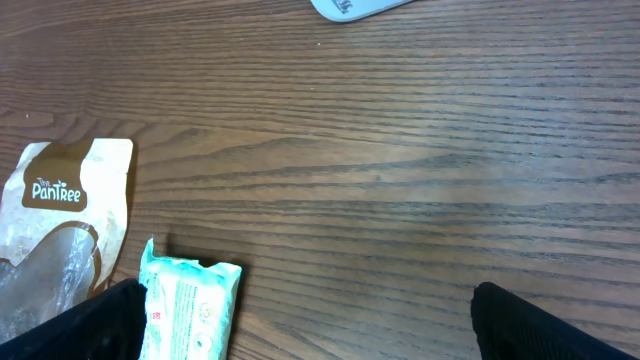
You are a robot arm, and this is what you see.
the spot at (x=427, y=46) depth from viewpoint (cm)	17.6
more distant of the spot at (x=585, y=305) / the spot at (x=322, y=284)	spot at (x=322, y=284)
farther from camera (the spot at (x=240, y=22) vs the spot at (x=424, y=206))	spot at (x=240, y=22)
the spot at (x=359, y=150) range from camera (cm)	18.9
the spot at (x=508, y=55) observed depth (cm)	16.0
